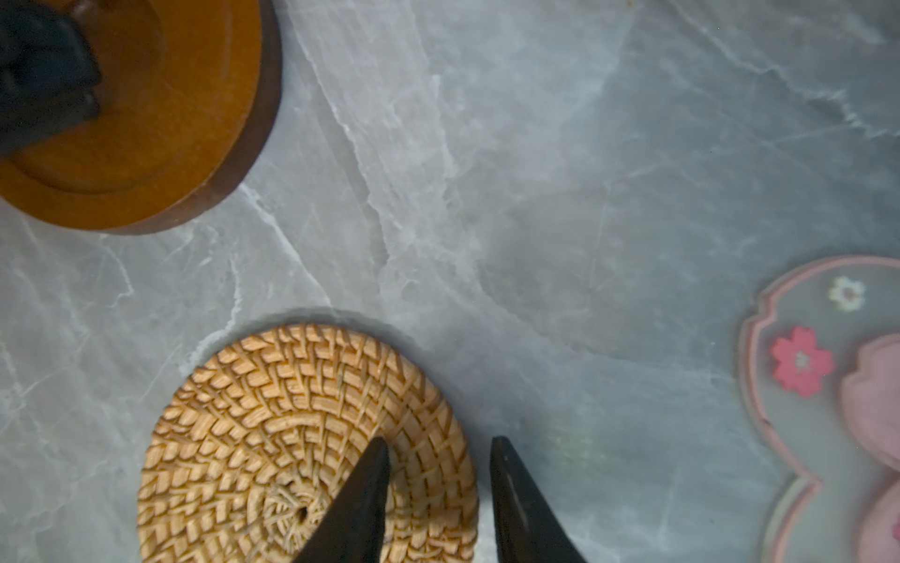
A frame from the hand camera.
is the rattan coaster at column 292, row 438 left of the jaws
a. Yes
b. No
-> a.
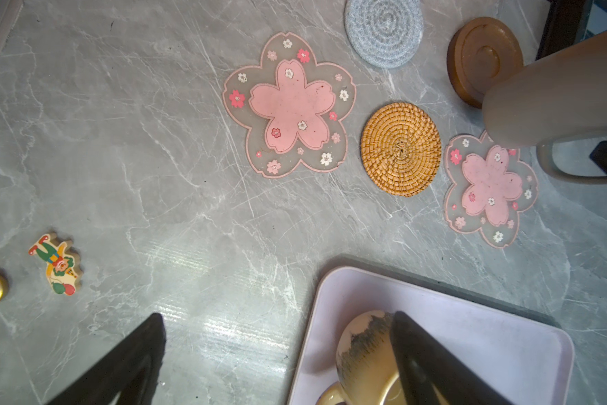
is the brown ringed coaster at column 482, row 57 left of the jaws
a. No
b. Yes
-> a.
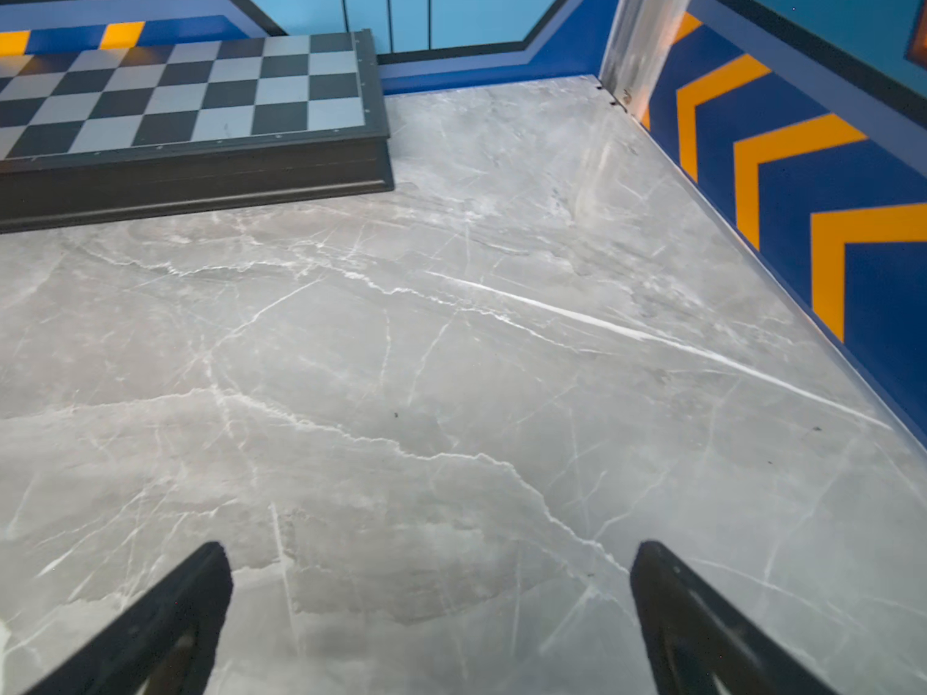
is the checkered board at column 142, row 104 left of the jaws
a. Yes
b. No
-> a.
